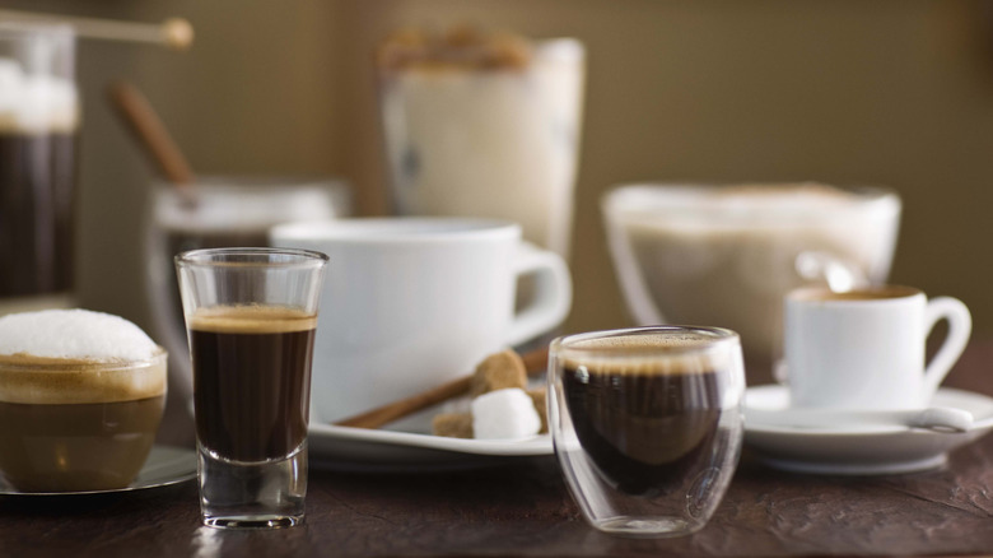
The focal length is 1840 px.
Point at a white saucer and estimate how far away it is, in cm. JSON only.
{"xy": [411, 449], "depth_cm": 67.4}
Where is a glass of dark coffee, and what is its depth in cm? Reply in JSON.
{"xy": [252, 379], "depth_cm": 61.8}
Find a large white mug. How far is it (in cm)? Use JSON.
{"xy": [420, 302], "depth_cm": 72.8}
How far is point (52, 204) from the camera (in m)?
0.935
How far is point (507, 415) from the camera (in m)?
0.681
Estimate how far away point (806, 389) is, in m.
0.730
